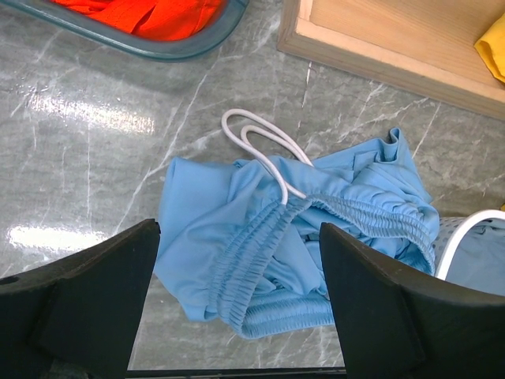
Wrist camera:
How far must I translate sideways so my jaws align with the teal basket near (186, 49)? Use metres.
About 0.049 m to the left.
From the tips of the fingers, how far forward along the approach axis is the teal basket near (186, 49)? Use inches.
Roughly 6.5 in ahead of the tips.
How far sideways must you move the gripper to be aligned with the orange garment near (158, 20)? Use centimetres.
Probably 7.5 cm to the left.
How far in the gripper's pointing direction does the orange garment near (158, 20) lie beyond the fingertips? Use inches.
About 7.6 in, forward only.
